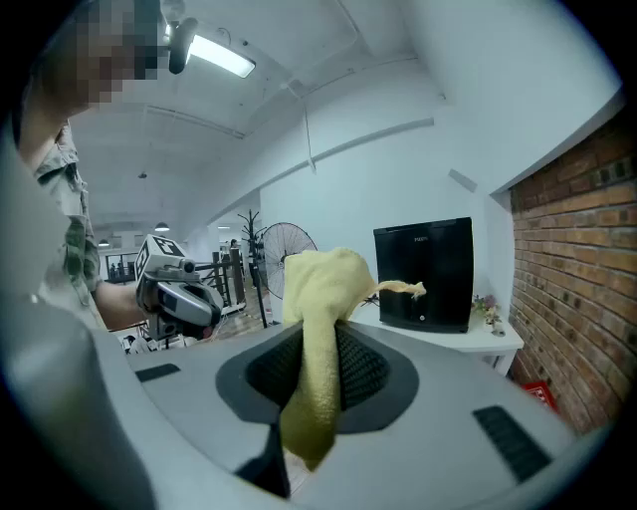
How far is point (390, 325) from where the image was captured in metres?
0.674

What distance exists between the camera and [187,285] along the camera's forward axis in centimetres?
20.2

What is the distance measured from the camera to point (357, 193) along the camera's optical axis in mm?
1323

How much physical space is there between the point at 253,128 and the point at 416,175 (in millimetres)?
2742

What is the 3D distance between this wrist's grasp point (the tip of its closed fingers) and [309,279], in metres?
0.033

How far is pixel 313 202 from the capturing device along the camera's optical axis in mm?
1594

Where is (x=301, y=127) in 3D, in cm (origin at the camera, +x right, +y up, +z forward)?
(-24.8, 156.3, 157.2)

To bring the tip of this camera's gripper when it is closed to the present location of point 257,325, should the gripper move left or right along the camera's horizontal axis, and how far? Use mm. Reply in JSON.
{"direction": "left", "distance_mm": 1004}

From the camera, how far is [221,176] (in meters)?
2.804

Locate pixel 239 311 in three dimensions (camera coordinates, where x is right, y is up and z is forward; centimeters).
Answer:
(-165.4, -121.5, 272.9)

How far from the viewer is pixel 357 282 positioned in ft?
0.389

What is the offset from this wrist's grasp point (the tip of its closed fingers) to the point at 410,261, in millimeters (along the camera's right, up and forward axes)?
(391, 10, 483)

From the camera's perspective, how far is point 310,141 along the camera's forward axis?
1507 mm

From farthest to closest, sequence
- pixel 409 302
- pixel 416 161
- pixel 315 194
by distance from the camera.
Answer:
pixel 315 194 → pixel 416 161 → pixel 409 302

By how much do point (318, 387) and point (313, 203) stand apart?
1.634 meters

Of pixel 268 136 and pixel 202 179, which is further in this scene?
pixel 202 179

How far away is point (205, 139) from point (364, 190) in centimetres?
330.6

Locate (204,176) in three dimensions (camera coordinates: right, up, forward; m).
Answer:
(-3.301, 2.120, 3.399)

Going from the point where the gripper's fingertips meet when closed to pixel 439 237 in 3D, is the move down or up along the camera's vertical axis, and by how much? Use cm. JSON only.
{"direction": "up", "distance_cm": 10.8}

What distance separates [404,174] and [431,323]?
112.2cm

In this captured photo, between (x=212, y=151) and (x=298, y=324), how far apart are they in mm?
4114

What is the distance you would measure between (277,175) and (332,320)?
6.862 feet

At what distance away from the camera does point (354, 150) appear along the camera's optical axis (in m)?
1.293

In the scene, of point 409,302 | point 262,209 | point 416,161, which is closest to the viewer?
point 409,302

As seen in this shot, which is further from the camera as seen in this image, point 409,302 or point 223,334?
point 223,334

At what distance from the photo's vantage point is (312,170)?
1572mm

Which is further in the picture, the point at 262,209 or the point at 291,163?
the point at 262,209
